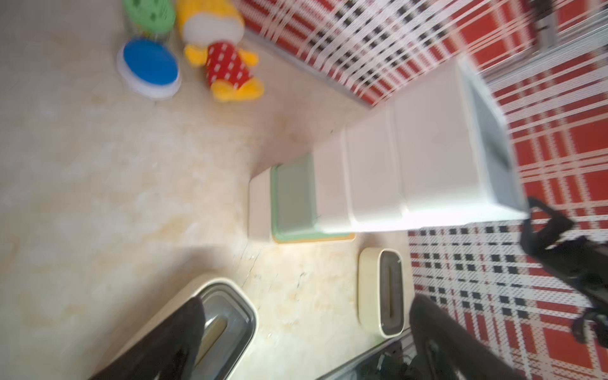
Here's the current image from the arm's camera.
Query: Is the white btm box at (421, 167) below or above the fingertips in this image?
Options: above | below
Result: above
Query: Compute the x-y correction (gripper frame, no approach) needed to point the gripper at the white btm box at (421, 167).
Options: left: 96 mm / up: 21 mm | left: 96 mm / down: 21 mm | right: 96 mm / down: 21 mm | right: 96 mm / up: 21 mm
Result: right: 96 mm / up: 21 mm
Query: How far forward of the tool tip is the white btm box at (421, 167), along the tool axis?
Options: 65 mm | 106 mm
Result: 106 mm
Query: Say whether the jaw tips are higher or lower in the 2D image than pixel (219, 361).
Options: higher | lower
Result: higher
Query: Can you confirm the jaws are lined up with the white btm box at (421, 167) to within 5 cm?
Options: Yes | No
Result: No
